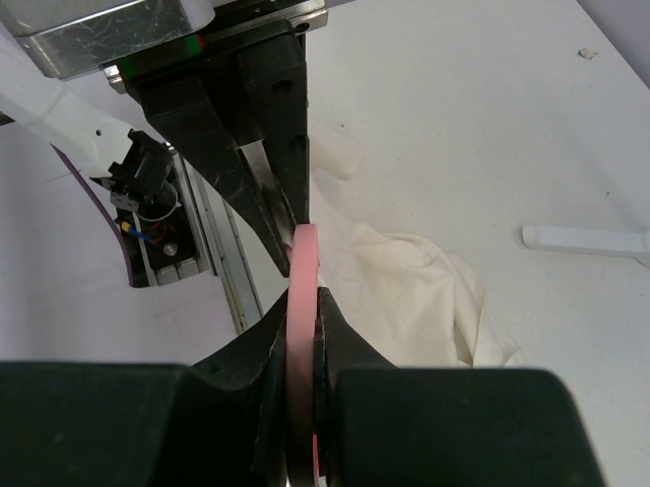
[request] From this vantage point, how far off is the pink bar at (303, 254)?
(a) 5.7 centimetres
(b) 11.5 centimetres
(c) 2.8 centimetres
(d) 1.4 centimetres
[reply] (b)
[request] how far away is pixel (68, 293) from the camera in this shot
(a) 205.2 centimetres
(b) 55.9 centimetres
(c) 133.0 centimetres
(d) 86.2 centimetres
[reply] (b)
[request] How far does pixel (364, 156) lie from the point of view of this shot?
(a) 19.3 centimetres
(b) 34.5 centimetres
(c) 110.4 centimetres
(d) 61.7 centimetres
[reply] (d)
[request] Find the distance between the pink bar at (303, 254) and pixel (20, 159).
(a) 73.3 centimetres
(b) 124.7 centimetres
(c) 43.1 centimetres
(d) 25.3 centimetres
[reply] (a)
